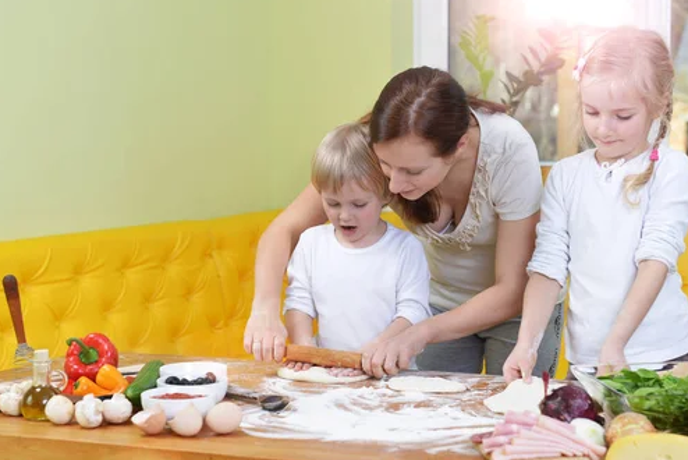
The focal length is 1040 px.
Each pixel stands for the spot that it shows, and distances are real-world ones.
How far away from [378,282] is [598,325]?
530mm

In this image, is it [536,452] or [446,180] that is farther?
[446,180]

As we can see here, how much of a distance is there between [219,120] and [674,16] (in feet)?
6.04

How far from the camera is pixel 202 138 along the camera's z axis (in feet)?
13.6

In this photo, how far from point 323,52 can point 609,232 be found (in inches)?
98.9

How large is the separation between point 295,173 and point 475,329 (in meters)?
2.29

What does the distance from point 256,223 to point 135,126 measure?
2.06ft

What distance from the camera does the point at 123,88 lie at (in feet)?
12.1

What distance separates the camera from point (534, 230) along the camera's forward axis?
8.03 ft

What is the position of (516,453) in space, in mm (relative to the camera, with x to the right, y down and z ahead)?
(244, 317, 1466)

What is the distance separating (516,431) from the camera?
1.50 m

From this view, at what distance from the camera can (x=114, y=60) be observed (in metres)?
3.66

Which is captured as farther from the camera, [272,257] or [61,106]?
[61,106]

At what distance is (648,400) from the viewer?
1.57 metres

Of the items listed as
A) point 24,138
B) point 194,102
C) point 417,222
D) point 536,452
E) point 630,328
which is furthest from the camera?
point 194,102

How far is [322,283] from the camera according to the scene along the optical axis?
8.37ft

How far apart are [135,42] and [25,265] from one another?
1132 millimetres

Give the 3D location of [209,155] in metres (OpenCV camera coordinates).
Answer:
(-0.54, -0.30, 4.19)

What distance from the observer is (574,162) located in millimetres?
2402

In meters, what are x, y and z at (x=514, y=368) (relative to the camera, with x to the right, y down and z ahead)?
(0.33, 0.27, 2.03)

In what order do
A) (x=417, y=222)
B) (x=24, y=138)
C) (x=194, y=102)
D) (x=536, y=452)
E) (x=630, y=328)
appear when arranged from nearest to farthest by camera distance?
(x=536, y=452) < (x=630, y=328) < (x=417, y=222) < (x=24, y=138) < (x=194, y=102)

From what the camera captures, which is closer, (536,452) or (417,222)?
(536,452)

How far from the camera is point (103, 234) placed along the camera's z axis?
10.9 feet
